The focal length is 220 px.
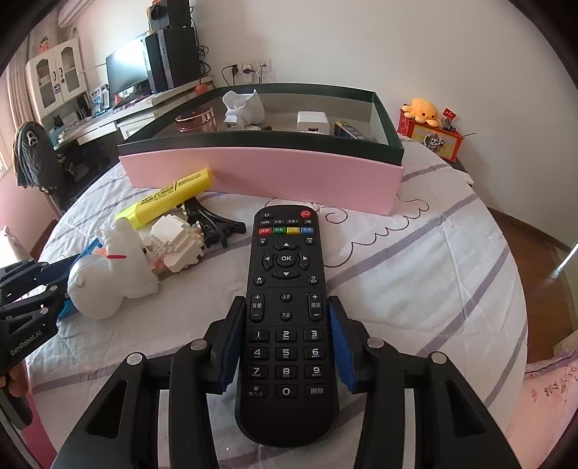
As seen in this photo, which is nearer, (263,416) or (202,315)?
(263,416)

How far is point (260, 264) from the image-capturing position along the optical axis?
0.420 ft

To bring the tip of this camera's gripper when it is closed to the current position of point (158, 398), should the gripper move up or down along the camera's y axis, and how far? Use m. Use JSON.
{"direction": "down", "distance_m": 0.021}

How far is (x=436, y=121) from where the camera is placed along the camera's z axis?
2.513 feet

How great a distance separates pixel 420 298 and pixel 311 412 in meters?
0.092

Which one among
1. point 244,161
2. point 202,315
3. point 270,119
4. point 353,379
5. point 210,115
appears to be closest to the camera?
point 353,379

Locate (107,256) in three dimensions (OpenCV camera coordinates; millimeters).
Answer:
(-103, 5, 99)

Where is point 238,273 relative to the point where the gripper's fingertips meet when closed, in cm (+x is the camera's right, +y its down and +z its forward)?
(-3.0, -2.0, 0.9)

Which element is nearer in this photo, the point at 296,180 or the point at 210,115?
the point at 296,180

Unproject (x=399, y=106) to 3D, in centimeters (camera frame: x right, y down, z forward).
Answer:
(63.2, -78.0, 92.9)

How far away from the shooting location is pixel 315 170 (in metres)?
0.155

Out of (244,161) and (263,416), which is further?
(244,161)

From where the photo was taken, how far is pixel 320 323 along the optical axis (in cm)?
10.4

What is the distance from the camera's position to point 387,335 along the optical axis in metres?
0.105

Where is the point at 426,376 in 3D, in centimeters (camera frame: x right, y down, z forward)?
(5.1, 4.7, 5.9)

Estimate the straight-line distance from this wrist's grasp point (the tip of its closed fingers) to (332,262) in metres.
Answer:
0.041

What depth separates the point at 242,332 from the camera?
0.101 metres

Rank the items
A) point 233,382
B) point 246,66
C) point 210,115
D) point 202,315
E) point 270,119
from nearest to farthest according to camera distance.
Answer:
point 233,382, point 202,315, point 210,115, point 270,119, point 246,66

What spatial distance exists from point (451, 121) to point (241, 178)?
4.389 feet

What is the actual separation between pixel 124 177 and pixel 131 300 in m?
0.210

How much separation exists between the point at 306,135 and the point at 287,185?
0.045 m

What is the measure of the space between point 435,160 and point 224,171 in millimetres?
258

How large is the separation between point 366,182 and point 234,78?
1.329 meters

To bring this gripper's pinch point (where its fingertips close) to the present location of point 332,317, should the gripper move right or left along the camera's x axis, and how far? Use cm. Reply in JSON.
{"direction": "right", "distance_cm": 2.1}

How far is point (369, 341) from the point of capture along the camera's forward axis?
0.076 m

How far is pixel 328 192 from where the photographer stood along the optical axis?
16.7 centimetres

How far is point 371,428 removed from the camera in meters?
0.041
